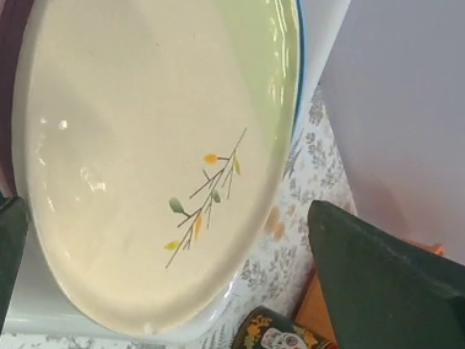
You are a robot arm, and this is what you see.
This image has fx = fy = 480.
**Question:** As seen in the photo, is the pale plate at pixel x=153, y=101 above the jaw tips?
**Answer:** yes

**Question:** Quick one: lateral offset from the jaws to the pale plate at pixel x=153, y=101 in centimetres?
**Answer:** left by 0.6

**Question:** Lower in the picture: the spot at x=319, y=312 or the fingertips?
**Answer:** the spot at x=319, y=312

